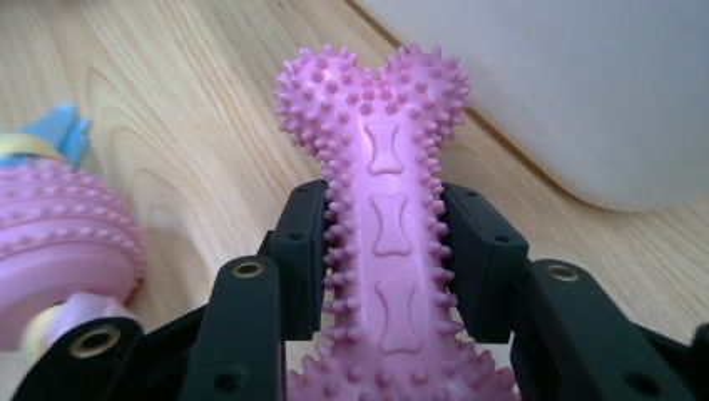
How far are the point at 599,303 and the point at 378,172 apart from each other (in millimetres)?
55

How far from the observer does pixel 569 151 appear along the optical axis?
4.91 inches

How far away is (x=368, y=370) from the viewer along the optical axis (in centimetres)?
7.3

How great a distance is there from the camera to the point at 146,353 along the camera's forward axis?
60 mm

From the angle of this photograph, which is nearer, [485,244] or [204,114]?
[485,244]

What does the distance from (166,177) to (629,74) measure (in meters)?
0.17

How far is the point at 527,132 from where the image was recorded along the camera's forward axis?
13.6 cm

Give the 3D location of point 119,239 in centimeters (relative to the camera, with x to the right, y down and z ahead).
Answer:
(-7.3, 1.2, 11.2)

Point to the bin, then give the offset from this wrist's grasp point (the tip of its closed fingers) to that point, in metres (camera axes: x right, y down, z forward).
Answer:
(567, 82), offset (0.056, -0.042, -0.003)

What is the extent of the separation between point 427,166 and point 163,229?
114 mm

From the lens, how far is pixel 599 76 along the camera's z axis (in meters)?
0.10

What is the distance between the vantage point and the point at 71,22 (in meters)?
0.21

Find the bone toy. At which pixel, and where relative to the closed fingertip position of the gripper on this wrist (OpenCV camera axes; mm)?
[388, 208], offset (0, -5, -21)

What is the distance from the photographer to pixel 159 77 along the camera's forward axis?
187 millimetres

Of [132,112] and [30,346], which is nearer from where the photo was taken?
[30,346]

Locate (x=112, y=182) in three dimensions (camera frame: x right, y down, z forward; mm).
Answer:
(-107, -8, 161)

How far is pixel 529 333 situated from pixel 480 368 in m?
0.01

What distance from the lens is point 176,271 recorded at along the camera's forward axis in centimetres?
14.2

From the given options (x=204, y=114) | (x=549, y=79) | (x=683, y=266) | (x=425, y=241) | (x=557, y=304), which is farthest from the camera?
(x=204, y=114)
